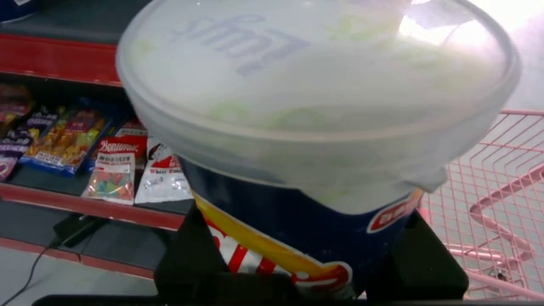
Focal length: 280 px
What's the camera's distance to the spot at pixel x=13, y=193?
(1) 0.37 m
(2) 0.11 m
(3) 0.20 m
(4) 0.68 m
(4) 0.68 m
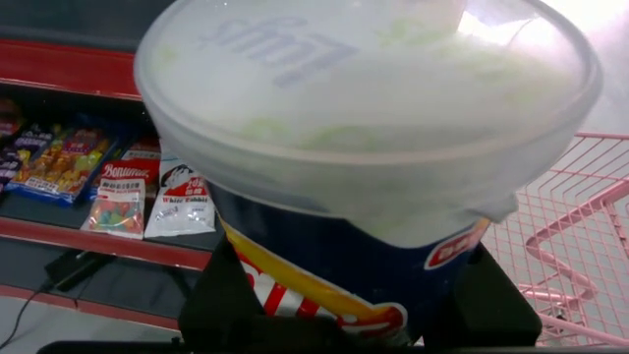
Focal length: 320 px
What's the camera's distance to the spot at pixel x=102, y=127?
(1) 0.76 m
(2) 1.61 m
(1) 0.76 m
